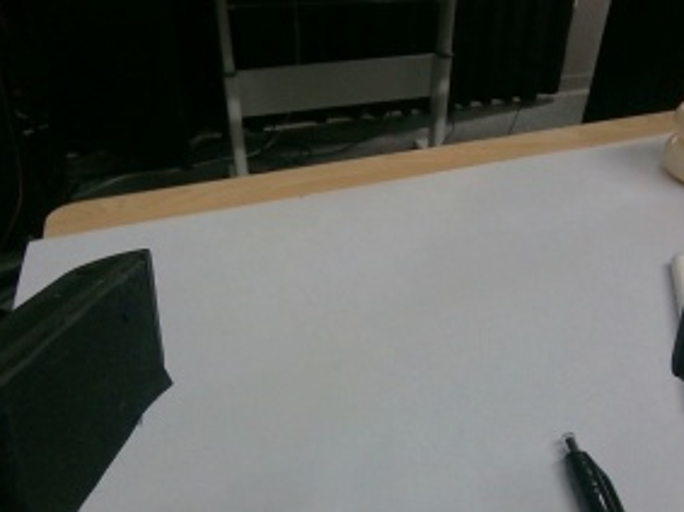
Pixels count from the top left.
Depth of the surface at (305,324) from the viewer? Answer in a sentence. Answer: The camera is separated from the surface at (305,324) by 304 millimeters.
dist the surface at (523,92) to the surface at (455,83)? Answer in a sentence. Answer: The distance of the surface at (523,92) from the surface at (455,83) is about 444 millimeters.
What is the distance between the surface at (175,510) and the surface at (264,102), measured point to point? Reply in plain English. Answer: Straight-line distance, the surface at (175,510) to the surface at (264,102): 1703 millimeters.
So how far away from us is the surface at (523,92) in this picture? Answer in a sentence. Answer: The surface at (523,92) is at a depth of 2685 millimeters.
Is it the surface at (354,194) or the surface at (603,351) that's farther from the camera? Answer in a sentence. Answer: Of the surface at (354,194) and the surface at (603,351), the one farther from the camera is the surface at (354,194).
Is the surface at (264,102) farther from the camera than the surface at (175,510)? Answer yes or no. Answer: yes
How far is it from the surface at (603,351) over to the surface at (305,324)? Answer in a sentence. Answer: Measured in 3D, the distance from the surface at (603,351) to the surface at (305,324) is 165 millimeters.
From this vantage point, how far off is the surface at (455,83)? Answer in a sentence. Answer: Seen from the camera, the surface at (455,83) lies at a depth of 2493 millimeters.
